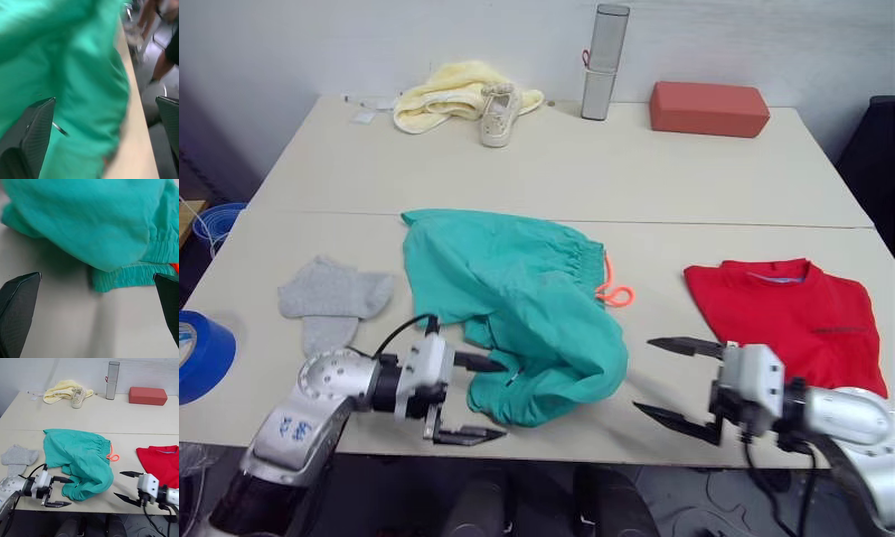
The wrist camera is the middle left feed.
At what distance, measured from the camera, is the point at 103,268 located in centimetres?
11.5

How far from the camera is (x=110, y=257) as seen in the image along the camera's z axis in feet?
0.36

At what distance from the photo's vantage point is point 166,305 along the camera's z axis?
8.7 centimetres

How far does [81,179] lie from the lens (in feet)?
0.31

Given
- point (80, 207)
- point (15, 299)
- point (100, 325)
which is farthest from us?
point (100, 325)

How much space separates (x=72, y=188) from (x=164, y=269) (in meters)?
0.14

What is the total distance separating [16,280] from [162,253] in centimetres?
16.6

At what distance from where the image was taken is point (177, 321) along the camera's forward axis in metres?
0.08

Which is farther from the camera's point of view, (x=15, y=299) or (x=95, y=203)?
(x=95, y=203)

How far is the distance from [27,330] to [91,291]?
0.306 feet

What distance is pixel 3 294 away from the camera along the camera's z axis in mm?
65

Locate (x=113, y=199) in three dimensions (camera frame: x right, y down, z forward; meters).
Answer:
(0.015, -0.043, 0.101)

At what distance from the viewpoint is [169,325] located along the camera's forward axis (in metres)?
0.08

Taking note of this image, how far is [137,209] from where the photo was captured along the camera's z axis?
0.353 feet

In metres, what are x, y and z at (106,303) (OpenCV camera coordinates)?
(0.017, 0.035, 0.161)

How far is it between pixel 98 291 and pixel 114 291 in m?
0.02

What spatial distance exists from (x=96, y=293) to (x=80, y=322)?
34 millimetres

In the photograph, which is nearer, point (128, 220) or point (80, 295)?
point (128, 220)

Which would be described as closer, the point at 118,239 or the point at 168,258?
the point at 118,239

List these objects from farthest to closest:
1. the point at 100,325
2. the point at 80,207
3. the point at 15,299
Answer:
the point at 100,325 → the point at 80,207 → the point at 15,299

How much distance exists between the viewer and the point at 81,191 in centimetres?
9.5

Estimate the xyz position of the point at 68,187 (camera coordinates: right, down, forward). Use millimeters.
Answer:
(-12, -47, 93)

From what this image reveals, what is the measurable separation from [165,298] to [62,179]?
8.9 centimetres
